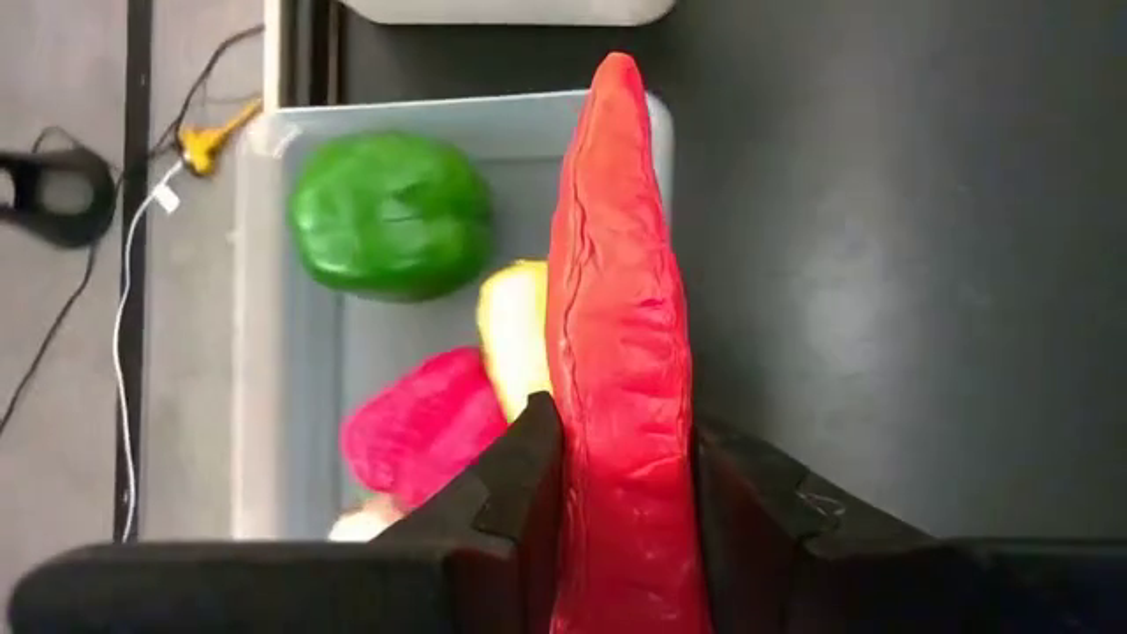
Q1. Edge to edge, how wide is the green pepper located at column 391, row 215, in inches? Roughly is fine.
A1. approximately 3 in

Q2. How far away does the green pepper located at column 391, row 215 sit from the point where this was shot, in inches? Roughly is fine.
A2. approximately 9 in

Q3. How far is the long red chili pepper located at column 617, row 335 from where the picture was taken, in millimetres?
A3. approximately 89 mm

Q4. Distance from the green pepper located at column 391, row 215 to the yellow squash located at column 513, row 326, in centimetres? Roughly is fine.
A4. approximately 7 cm

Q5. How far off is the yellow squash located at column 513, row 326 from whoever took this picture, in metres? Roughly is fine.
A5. approximately 0.22 m

